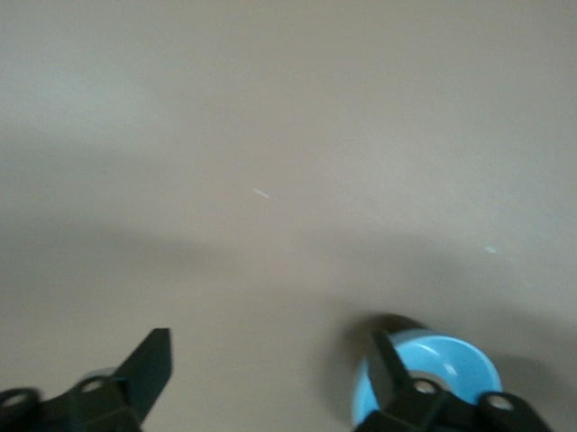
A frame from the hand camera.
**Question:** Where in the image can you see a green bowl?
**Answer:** green bowl not visible

